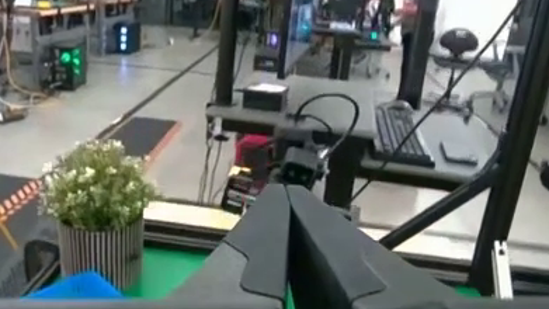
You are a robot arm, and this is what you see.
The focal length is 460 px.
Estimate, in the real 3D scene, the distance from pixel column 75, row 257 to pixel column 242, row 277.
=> About 724 millimeters, straight-line.
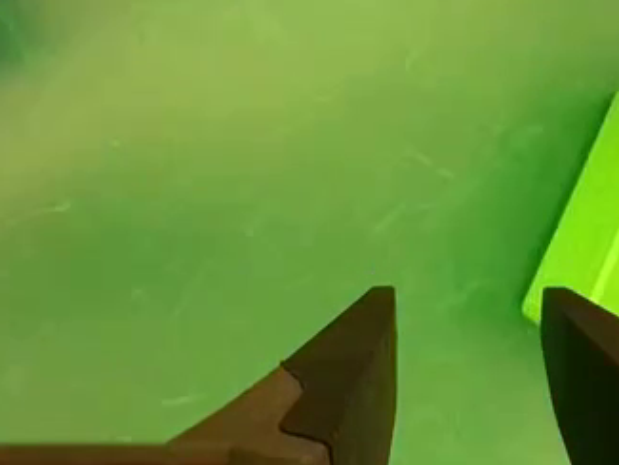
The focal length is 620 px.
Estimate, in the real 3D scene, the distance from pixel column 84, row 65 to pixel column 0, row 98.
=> About 28 millimeters, straight-line.
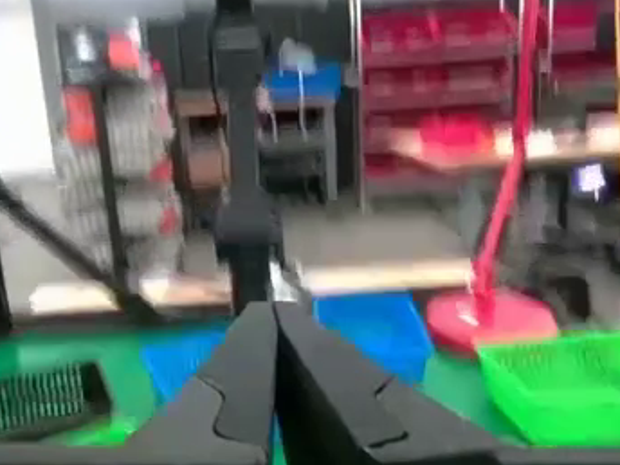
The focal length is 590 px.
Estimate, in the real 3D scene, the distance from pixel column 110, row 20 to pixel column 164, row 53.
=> About 609 millimeters, straight-line.
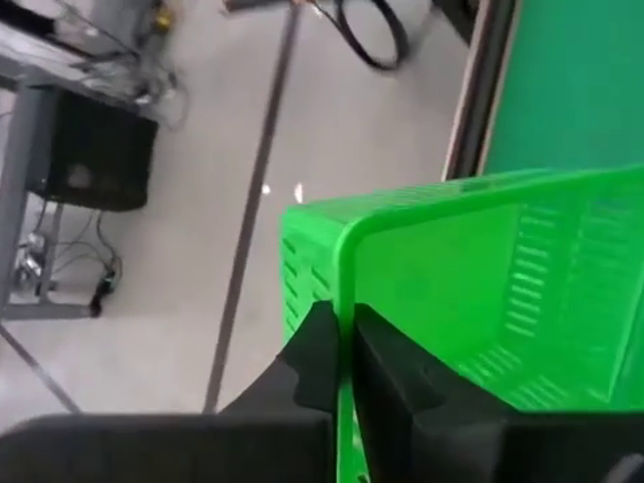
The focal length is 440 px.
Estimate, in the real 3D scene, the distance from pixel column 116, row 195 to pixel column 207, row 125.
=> About 639 millimeters, straight-line.
